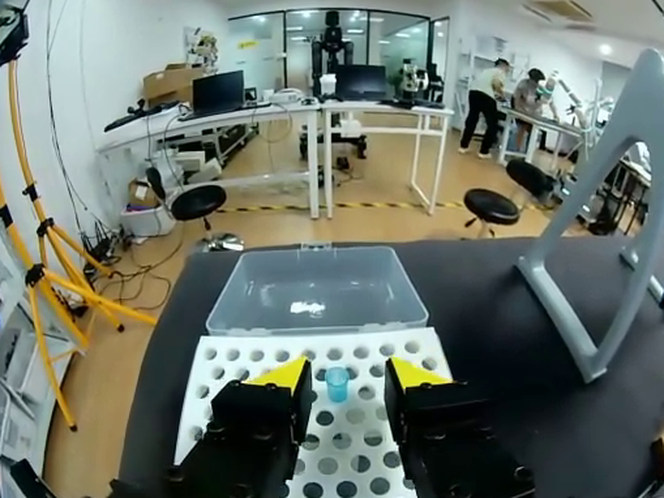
- Depth reading at point (249, 393) in m?
- Roughly 0.08m
- Depth reading at point (135, 340) in m?
- Roughly 1.06m
- Depth reading at point (378, 121) in m?
- Roughly 3.98m
- Depth reading at point (180, 234) in m?
- Roughly 1.75m
- Depth reading at point (248, 59) in m?
- Roughly 4.33m
- Depth reading at point (398, 200) in m?
- Roughly 2.04m
- Give an estimate of the distance between point (398, 200) and point (249, 393). Answer in m.
- Roughly 2.08m
